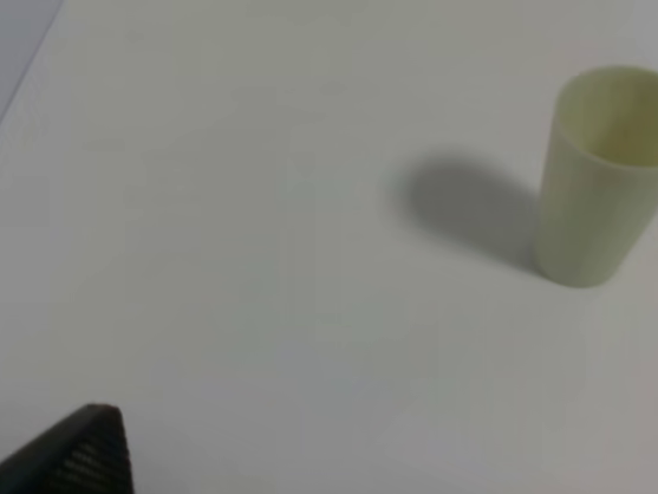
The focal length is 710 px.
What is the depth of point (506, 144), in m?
0.445
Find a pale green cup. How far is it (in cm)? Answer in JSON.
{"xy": [619, 173], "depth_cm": 29.8}
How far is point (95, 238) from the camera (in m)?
0.408
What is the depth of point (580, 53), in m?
0.490
